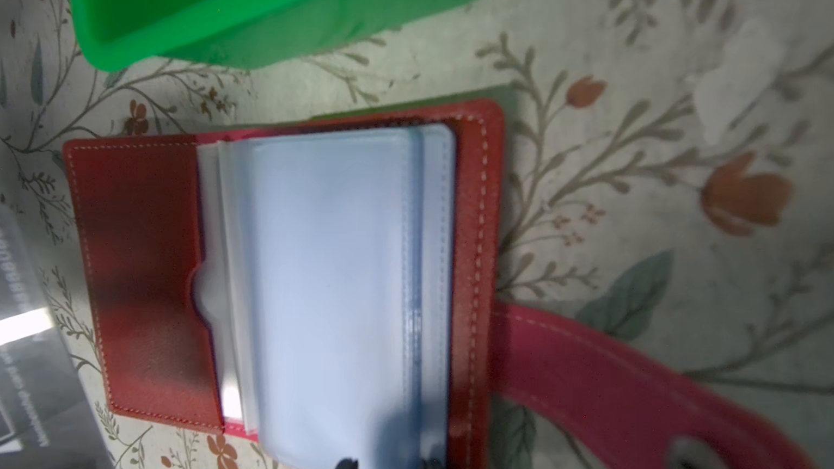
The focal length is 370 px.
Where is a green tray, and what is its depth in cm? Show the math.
Position in the image: (152, 2)
Edges: (72, 11), (439, 11)
Size in pixels = 439 - 72 = 367 px
True size ~ 8.3 cm
Distance = focal length * true size / size in pixels = 370 * 8.3 / 367 = 8.4 cm
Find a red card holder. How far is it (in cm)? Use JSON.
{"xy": [130, 177], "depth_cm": 12.8}
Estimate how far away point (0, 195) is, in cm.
23.0
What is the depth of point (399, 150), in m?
0.081
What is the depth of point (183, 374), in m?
0.138
